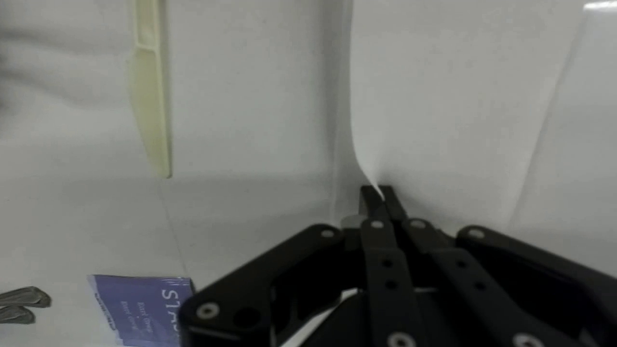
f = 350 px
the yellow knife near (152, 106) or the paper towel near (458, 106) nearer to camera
the paper towel
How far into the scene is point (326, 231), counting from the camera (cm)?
12.0 centimeters
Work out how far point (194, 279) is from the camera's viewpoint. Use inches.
9.0 inches
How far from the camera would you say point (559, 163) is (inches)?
5.9 inches
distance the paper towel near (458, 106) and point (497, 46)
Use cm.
2.6 centimeters
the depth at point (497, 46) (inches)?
5.2 inches
